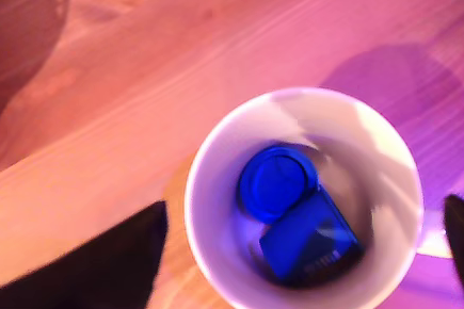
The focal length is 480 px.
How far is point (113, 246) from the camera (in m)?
0.104
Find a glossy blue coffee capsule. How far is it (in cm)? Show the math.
Pixel: (278, 177)
Edge pixels: (242, 204), (307, 156)
Apparent size = √((307 - 242)² + (204 - 156)²) = 81 px
Real size ≈ 3.6 cm
Distance from the camera = focal length · real size / apparent size = 480 · 3.6 / 81 = 21.3 cm
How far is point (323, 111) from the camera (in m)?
0.192
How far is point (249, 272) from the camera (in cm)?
19.5
